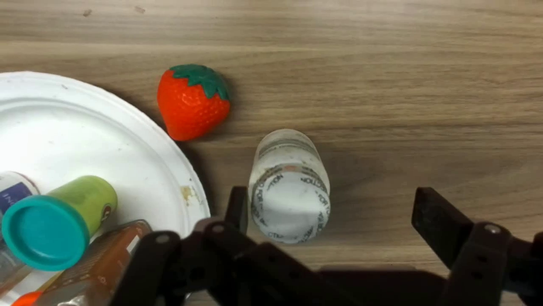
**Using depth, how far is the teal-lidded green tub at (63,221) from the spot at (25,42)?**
about 125mm

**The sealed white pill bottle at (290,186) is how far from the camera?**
about 151mm

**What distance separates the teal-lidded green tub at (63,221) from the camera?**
about 191mm

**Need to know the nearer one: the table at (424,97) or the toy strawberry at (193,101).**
the toy strawberry

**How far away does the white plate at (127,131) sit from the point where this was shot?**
about 214mm

